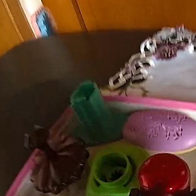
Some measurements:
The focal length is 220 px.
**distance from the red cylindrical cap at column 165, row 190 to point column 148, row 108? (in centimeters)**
~12.6 cm

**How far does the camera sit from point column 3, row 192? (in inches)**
~9.5 in

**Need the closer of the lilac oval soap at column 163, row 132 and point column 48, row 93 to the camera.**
The lilac oval soap at column 163, row 132

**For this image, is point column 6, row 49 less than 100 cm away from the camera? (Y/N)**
N

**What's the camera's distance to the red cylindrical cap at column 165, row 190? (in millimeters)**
~93 mm

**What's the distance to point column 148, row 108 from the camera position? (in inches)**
~8.4 in

